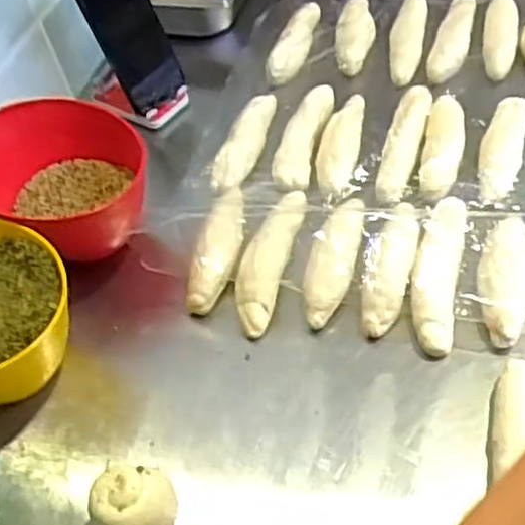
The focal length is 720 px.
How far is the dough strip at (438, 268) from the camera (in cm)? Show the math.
Endpoints: (449, 196), (429, 356)
Actual size ≈ 14.1 cm
Size in the image = sqrt((449 - 429)^2 + (356 - 196)^2) = 161 px
Depth = focal length * actual size / size in the image = 720 * 14.1 / 161 = 63.1 cm
